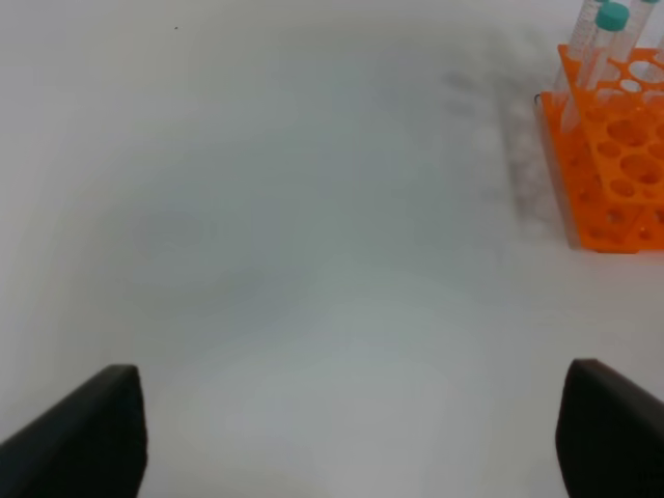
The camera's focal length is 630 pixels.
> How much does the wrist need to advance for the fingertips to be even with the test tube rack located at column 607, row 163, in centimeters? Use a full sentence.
The remaining forward travel before the fingers are even with the test tube rack located at column 607, row 163 is 34.8 cm.
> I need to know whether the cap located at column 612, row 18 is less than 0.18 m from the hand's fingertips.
Nope.
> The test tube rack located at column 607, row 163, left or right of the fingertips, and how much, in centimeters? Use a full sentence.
Seen from the wrist camera, the test tube rack located at column 607, row 163 is offset from the fingertips by 19.5 cm right.
